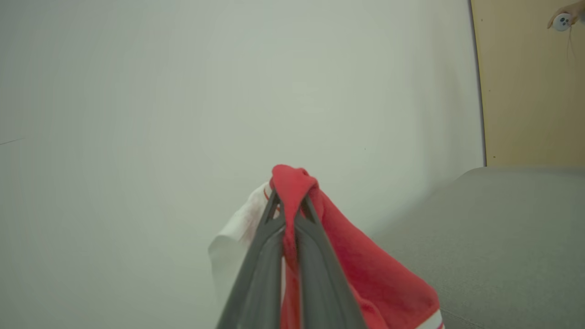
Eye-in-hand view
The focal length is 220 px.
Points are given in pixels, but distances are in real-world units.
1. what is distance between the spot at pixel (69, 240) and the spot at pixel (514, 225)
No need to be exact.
116 centimeters
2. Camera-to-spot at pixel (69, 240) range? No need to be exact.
48 centimeters
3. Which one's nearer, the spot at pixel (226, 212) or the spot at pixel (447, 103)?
the spot at pixel (226, 212)
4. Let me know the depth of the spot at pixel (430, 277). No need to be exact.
51 centimeters
